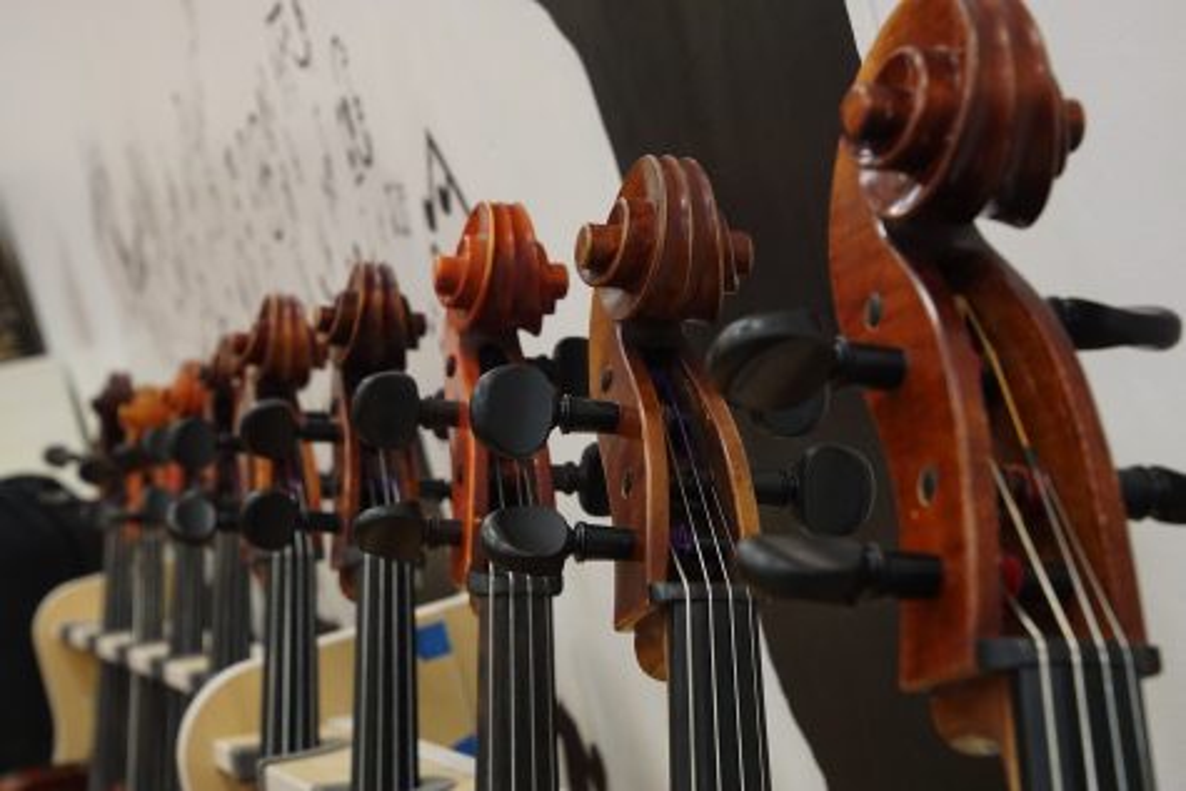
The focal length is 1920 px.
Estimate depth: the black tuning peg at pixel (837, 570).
around 509 mm
